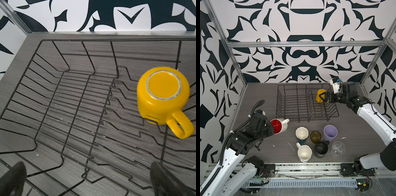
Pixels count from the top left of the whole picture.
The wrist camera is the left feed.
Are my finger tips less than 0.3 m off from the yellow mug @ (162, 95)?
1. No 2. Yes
2. Yes
